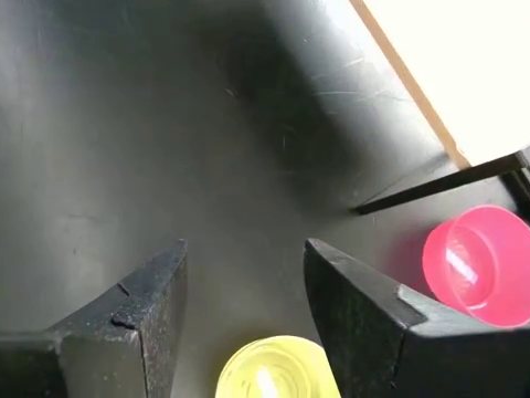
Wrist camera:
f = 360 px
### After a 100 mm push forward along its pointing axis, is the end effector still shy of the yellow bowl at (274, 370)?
Yes.

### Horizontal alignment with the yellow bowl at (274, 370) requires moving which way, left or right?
Right.

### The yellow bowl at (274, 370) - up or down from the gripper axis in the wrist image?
Down.

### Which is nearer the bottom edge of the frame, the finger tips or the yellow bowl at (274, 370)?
The yellow bowl at (274, 370).

